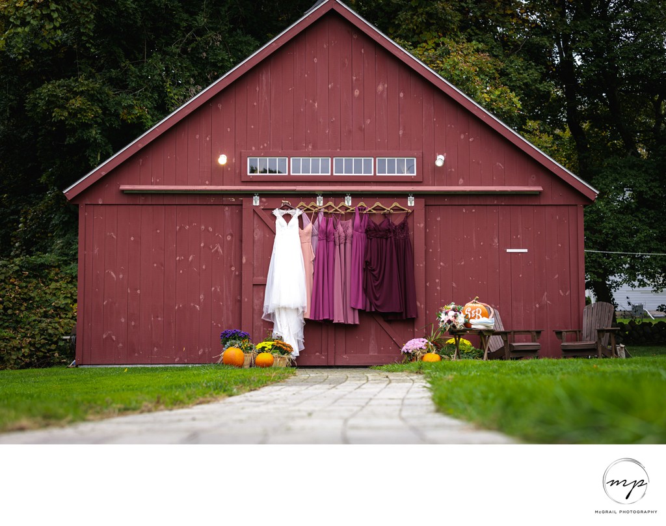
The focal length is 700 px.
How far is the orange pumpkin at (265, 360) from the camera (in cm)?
971.1
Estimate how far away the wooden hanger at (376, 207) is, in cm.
1122.7
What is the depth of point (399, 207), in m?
11.22
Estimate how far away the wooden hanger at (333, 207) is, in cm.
1118.0
